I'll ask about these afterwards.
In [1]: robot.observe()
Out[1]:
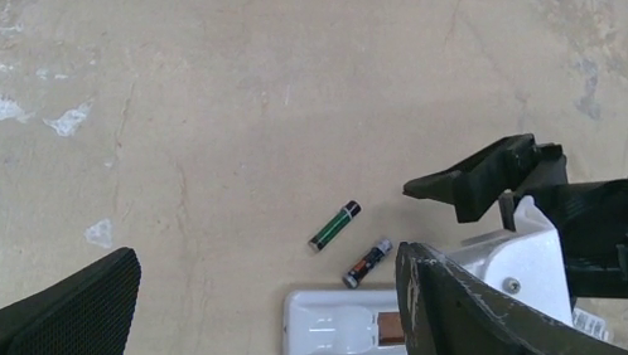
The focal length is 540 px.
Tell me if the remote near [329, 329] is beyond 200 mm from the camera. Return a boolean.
true
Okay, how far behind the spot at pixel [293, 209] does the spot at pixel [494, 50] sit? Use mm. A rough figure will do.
Around 86 mm deeper.
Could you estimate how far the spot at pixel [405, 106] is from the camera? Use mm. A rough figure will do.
Roughly 411 mm from the viewpoint.
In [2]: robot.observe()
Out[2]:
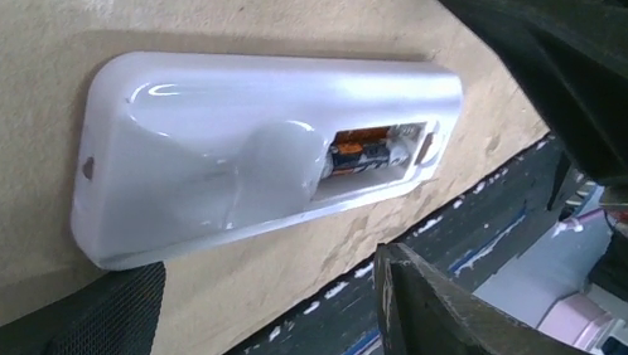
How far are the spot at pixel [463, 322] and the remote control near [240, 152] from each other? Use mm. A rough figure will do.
approx 60 mm
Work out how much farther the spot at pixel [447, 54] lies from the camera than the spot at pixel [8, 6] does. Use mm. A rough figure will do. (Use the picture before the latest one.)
About 117 mm.
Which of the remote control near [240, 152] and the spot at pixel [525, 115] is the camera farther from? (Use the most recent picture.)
The spot at pixel [525, 115] is farther.
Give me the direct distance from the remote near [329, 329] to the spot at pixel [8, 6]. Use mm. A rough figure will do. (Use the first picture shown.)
Somewhere around 276 mm.
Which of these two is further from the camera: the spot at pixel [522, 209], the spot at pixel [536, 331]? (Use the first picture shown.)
The spot at pixel [522, 209] is farther.
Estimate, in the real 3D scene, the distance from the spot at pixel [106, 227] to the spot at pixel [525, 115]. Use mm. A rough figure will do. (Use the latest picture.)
Close to 252 mm.
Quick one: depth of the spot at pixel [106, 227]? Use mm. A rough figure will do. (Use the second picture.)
About 110 mm from the camera.
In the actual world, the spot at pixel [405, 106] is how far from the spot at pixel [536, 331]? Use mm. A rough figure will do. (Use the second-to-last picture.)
333 mm or so.
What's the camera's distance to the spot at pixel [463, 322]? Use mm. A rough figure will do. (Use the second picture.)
Roughly 92 mm.
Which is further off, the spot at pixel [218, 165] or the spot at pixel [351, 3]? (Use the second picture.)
the spot at pixel [351, 3]
